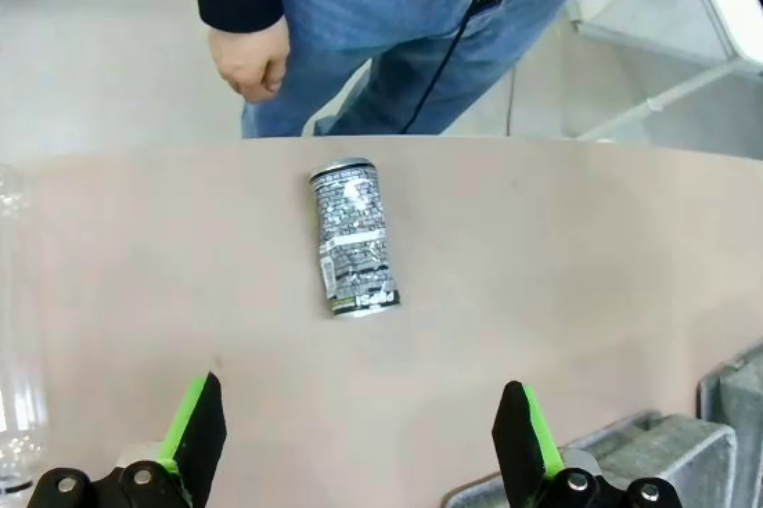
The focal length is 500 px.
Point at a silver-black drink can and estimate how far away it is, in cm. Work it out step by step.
Location: (357, 274)
Endpoints: (338, 161), (366, 312)
Size in the image = √((366 − 338)² + (312 − 161)²) = 154 px
Real size ≈ 11.0 cm
Distance = focal length × real size / size in the image = 500 × 11.0 / 154 = 35.7 cm
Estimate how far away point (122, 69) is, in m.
1.294
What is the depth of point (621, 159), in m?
0.481
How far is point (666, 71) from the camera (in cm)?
176.2
